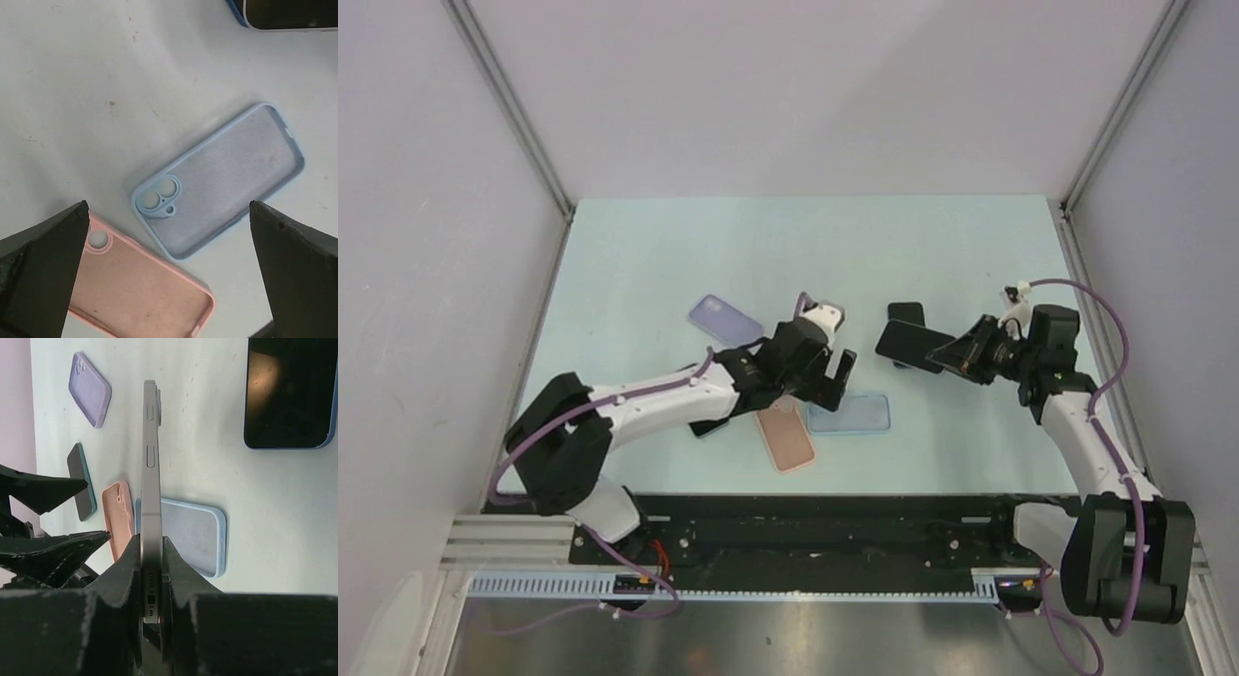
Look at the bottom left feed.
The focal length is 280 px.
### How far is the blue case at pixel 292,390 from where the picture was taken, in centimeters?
20.9 cm.

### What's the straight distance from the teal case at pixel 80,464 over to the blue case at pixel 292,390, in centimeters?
41.0 cm.

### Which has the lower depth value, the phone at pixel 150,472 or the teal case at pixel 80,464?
The phone.

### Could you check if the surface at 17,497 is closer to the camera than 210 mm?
No.

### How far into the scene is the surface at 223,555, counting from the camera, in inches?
11.1 in.

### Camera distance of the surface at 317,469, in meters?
0.208 m.

